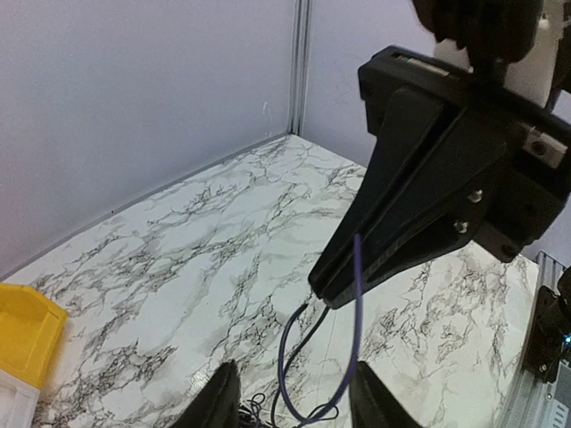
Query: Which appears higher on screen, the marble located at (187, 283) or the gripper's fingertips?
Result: the marble located at (187, 283)
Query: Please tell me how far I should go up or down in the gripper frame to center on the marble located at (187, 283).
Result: 174 millimeters down
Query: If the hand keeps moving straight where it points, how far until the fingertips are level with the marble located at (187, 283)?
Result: around 282 millimeters
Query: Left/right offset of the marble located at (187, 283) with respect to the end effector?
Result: 155 millimeters to the left
